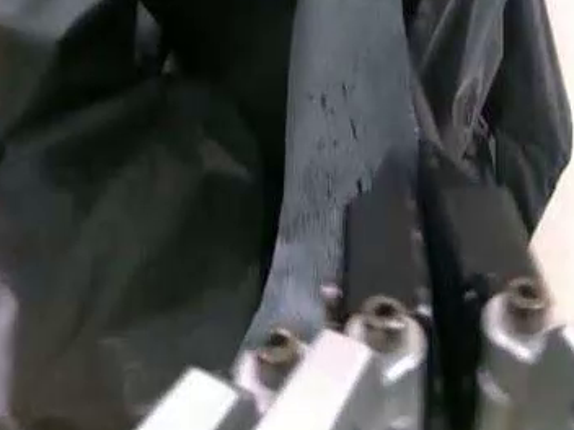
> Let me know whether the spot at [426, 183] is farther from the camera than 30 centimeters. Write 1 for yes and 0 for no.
0
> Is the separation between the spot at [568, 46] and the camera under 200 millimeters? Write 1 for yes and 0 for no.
0
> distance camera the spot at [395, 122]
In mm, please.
133 millimeters
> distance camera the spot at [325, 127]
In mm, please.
143 millimeters
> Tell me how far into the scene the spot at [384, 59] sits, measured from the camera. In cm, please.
13.3 centimeters
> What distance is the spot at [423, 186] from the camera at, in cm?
12.3 centimeters
